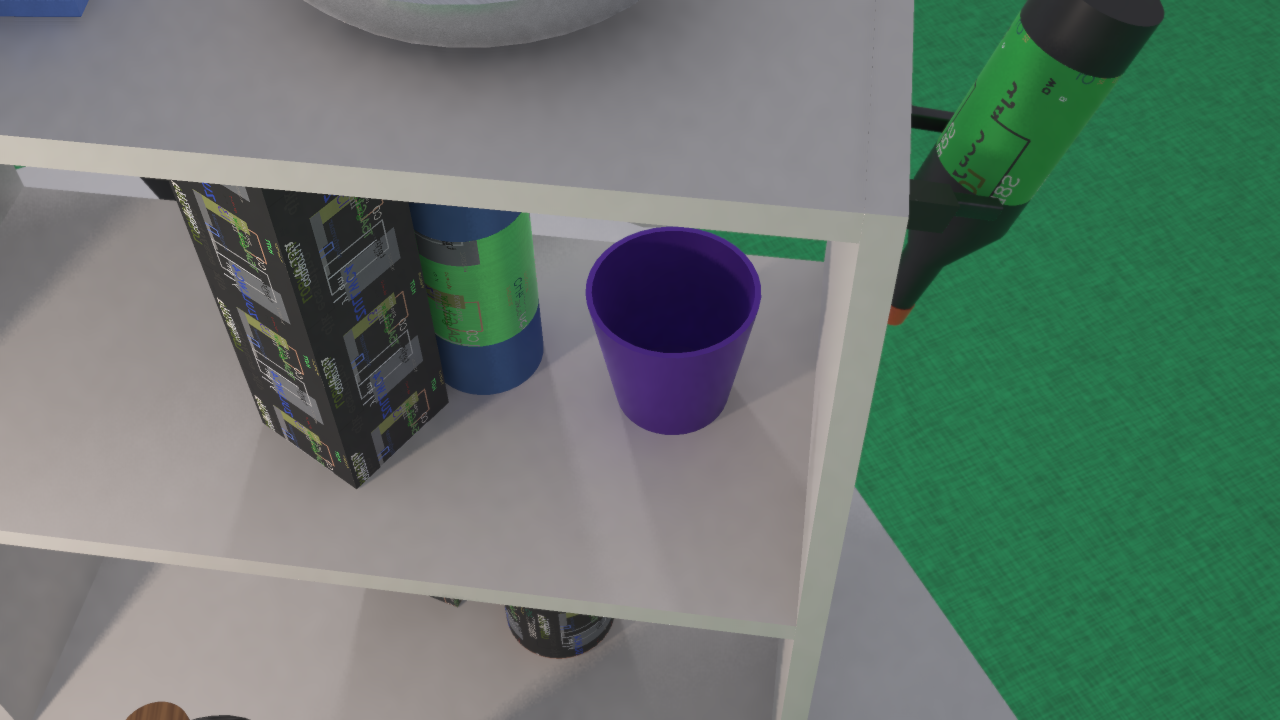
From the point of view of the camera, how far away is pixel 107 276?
76.2cm

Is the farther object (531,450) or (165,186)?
(165,186)

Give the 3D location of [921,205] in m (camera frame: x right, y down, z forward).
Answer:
(0.180, -0.099, 0.868)

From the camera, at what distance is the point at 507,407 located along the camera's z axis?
70.2 cm

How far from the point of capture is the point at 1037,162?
2.919 feet

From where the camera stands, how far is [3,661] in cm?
84.0

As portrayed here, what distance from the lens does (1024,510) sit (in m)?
1.982

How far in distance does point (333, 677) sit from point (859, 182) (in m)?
0.608

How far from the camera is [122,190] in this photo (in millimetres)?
1206

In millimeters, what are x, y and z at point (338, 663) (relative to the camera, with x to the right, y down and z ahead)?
(-201, 202, 903)

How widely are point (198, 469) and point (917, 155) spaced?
1.962 meters

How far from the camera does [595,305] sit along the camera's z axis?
25.68 inches

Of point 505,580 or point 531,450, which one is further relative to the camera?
point 531,450

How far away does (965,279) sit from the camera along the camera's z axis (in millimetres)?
2266

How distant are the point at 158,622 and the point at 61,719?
84mm

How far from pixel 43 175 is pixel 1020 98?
0.855 m

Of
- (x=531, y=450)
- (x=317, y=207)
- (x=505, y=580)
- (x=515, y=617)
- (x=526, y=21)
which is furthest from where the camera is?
(x=515, y=617)
